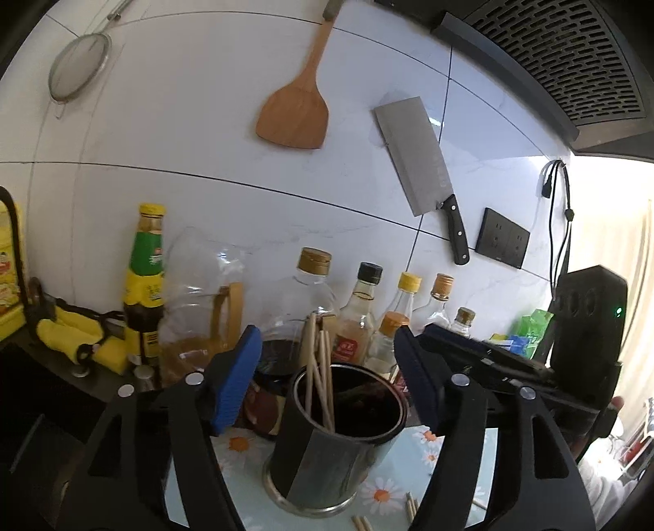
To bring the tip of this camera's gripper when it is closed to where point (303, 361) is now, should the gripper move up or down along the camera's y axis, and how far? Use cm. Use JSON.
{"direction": "down", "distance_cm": 5.9}

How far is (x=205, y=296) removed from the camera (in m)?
0.280

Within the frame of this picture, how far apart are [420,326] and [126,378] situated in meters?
0.477

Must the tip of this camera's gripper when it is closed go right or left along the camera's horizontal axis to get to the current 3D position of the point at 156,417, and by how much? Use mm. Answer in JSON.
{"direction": "left", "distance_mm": 57}

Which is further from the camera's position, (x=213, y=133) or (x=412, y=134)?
(x=412, y=134)

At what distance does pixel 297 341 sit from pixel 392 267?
19.1 centimetres

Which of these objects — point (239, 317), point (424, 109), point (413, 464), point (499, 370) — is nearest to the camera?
point (499, 370)

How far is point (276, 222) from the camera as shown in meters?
0.338

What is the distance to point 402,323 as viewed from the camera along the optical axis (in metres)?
0.292

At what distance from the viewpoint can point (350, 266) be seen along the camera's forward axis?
1.227 ft

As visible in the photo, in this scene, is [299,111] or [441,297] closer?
[299,111]

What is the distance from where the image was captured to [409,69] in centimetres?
30.5

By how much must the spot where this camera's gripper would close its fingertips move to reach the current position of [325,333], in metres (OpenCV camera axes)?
(0.000, 0.031, 0.107)

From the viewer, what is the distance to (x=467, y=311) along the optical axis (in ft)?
1.268

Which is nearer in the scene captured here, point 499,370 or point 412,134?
point 499,370

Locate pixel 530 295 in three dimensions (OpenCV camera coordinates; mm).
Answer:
(527, 76, 489)

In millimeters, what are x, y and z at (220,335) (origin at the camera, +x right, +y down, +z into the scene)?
(-114, 74, 247)

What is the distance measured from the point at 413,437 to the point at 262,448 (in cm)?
24.0

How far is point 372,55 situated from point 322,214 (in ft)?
0.917

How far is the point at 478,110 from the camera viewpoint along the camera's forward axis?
1.123ft

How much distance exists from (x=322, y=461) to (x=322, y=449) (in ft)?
0.053

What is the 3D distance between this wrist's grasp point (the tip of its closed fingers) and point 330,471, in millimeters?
132

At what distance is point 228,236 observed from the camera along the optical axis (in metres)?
0.330

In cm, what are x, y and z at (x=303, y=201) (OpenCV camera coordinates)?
(-3.0, -8.8, 33.8)

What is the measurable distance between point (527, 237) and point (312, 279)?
49.9 centimetres

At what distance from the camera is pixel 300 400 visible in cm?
20.3

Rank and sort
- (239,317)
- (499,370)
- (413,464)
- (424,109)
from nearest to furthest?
(499,370) < (239,317) < (413,464) < (424,109)
